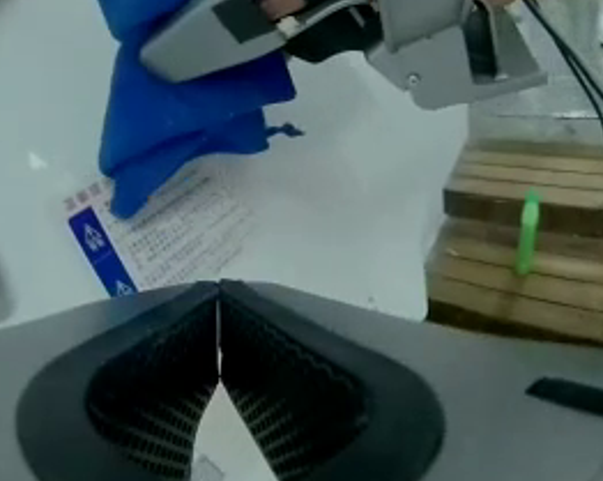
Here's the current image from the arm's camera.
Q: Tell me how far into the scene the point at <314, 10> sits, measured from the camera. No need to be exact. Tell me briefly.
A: About 105 millimeters from the camera.
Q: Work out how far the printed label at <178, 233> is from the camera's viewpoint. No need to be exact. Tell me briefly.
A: Estimated at 243 millimeters.
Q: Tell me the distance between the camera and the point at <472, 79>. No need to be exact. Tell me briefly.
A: Maybe 139 millimeters.
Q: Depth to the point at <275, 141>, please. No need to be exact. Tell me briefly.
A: Looks like 309 millimeters.
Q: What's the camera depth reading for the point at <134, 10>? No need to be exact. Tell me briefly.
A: 112 millimeters.
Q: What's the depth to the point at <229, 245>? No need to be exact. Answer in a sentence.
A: I'd say 280 millimeters.
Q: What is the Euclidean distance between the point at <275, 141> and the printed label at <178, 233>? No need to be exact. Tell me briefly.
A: Best guess: 125 millimeters.
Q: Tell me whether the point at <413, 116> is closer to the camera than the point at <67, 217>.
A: nope
